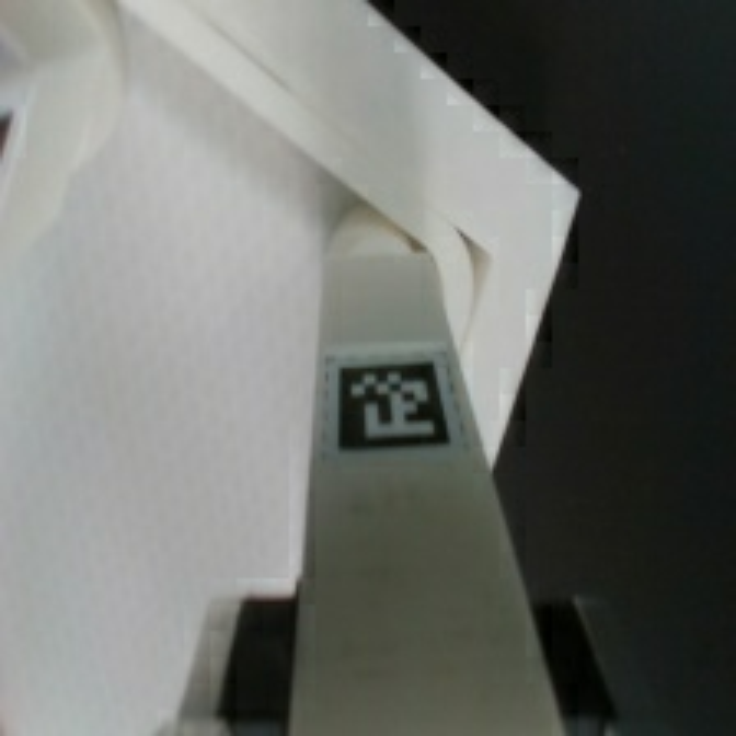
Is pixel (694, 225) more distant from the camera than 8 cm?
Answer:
yes
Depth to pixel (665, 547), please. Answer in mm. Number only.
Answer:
223
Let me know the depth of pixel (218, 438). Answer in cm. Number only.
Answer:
19
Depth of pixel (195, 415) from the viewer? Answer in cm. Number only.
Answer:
19
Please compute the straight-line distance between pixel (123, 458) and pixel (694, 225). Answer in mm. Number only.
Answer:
217
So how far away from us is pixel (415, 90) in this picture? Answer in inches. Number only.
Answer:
6
